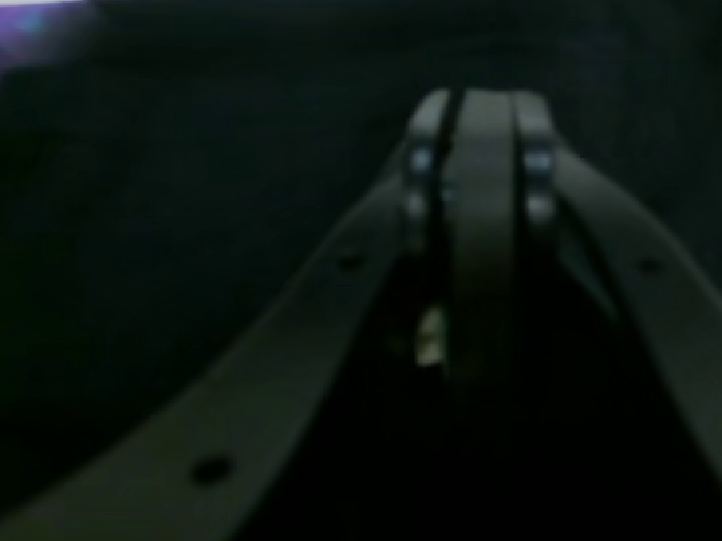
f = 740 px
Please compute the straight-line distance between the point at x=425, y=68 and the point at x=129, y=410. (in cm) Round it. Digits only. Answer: 11
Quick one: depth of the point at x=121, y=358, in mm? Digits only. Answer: 197
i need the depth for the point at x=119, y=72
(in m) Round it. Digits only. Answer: 0.21
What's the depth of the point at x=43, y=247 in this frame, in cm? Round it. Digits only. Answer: 20
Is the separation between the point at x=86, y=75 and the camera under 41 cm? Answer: yes
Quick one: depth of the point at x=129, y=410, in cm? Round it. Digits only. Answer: 20
